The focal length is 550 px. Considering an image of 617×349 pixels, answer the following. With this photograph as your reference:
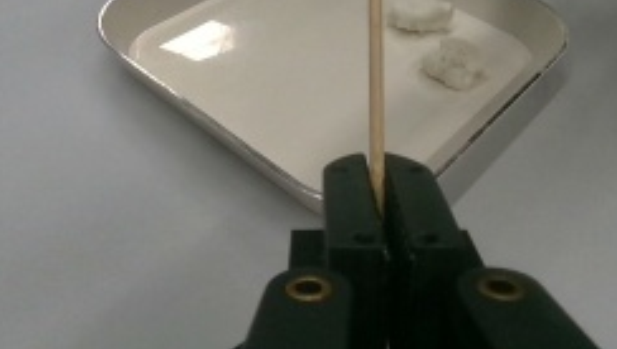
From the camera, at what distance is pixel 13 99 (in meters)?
0.207

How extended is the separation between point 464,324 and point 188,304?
0.347ft

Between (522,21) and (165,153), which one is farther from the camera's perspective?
(522,21)

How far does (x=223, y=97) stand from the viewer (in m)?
0.211

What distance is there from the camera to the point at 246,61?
226mm

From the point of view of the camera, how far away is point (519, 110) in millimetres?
217

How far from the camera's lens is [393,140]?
200mm

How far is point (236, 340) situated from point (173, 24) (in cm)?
14.8

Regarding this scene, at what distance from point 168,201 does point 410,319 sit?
120 mm

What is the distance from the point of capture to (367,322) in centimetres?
7.7

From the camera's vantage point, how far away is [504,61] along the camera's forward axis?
233 mm

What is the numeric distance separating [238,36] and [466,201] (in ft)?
0.392

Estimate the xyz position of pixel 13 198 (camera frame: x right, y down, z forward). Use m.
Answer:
(-0.095, 0.008, 0.177)

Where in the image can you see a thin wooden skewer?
(370, 18)

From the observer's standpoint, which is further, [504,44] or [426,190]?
[504,44]

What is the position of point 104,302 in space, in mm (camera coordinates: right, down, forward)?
(-57, 36, 155)

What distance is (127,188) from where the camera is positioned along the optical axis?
0.182m

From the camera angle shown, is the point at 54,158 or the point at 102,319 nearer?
the point at 102,319
